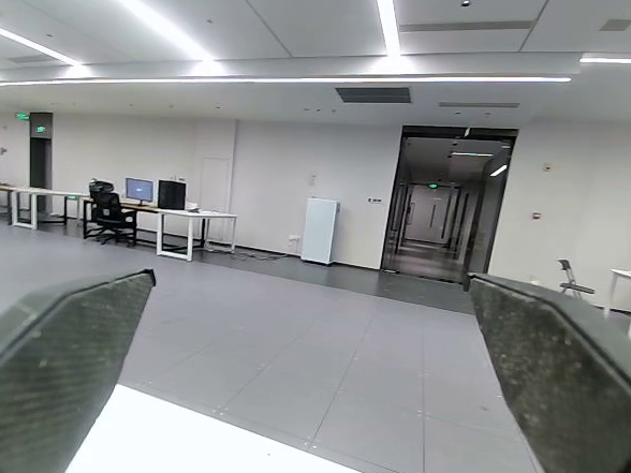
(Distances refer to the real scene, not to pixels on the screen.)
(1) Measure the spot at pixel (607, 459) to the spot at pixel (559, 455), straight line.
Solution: Best guess: 1.2 centimetres.
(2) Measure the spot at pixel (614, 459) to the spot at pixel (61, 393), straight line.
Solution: Best guess: 9.5 centimetres.
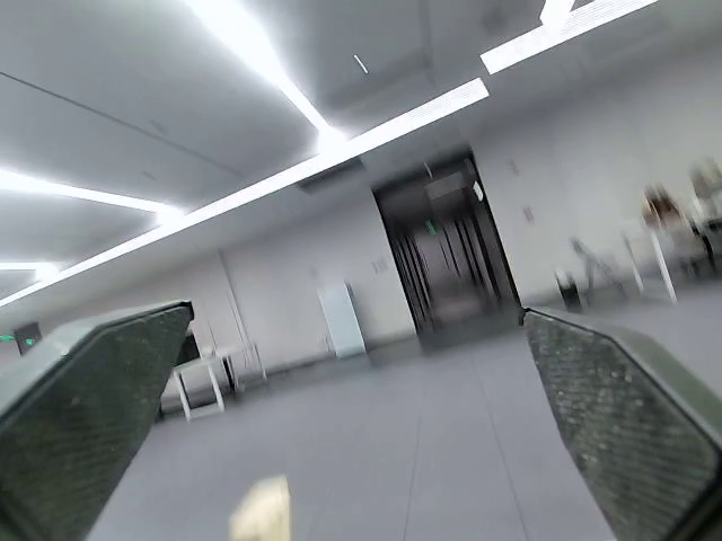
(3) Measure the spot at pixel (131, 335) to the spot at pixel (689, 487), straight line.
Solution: Best guess: 9.8 centimetres.
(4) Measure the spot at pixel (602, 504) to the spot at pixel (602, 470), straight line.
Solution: Best guess: 0.7 centimetres.
